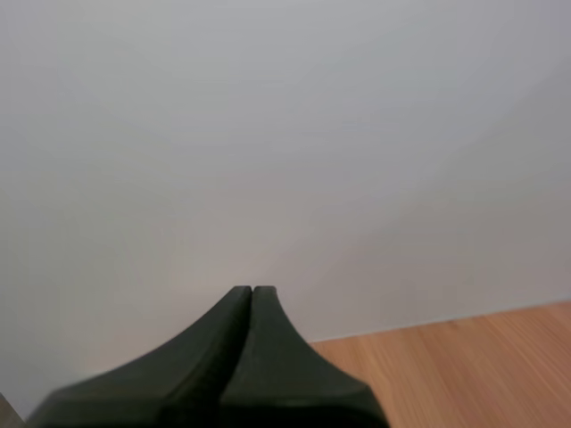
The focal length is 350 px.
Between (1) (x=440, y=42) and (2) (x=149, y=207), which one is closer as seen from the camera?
(1) (x=440, y=42)

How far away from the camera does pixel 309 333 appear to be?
19.56 inches

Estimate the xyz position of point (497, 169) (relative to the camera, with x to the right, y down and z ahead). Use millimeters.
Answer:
(245, -52, 410)

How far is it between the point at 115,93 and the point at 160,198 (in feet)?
0.396

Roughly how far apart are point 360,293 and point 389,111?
24.1cm

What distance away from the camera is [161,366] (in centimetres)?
6.5

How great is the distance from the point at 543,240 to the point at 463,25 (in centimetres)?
29.5

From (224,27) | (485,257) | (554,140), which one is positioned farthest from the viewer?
(485,257)

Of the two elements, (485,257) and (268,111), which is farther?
(485,257)

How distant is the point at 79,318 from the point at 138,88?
32.6 centimetres

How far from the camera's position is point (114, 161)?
38.3 centimetres

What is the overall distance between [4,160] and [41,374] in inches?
13.04

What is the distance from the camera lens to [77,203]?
401 mm

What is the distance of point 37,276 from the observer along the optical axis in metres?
0.440

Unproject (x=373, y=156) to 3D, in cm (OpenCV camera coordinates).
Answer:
(9.3, -6.5, 39.7)

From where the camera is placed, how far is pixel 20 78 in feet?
1.123

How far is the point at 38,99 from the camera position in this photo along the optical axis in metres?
0.352

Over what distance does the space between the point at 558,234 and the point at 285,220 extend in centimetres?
35.7

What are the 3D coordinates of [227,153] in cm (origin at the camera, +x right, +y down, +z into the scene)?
(-7.1, -6.6, 38.7)

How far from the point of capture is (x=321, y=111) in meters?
0.373

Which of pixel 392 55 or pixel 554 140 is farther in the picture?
pixel 554 140

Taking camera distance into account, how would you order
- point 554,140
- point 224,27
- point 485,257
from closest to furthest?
1. point 224,27
2. point 554,140
3. point 485,257

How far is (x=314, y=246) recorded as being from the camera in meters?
0.440
